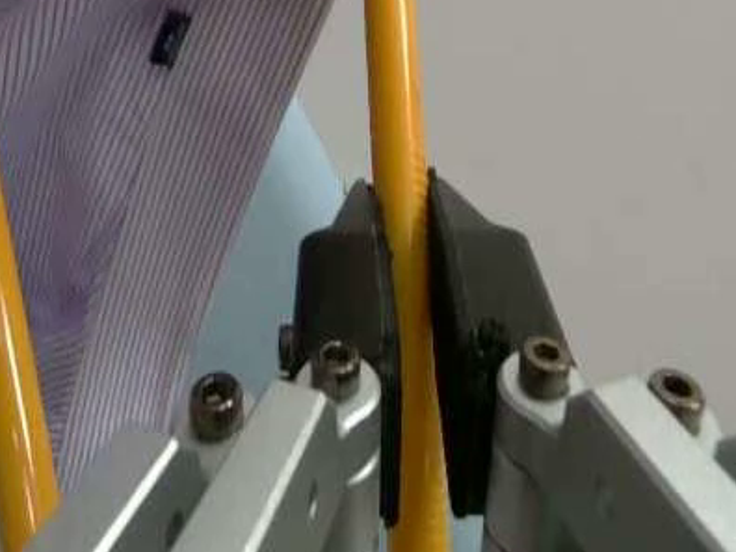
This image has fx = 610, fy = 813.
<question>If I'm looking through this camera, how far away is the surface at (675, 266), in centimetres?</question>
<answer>51.4 cm</answer>
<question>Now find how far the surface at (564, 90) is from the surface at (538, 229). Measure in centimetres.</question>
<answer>9.3 cm</answer>
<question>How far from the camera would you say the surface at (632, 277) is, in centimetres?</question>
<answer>51.6 cm</answer>
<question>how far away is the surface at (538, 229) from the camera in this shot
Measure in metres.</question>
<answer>0.527 m</answer>
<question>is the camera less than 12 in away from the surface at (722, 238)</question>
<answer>No</answer>
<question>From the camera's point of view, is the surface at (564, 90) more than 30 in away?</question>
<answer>No</answer>
